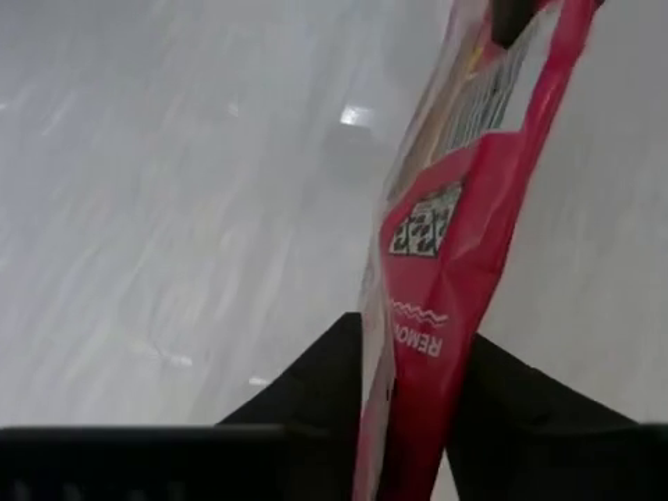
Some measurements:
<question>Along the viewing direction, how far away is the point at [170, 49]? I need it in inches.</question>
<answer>8.8 inches</answer>
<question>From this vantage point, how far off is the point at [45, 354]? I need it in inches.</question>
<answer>7.5 inches</answer>
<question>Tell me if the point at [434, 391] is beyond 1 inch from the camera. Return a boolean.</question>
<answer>true</answer>
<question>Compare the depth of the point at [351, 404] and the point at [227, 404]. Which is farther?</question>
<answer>the point at [227, 404]</answer>
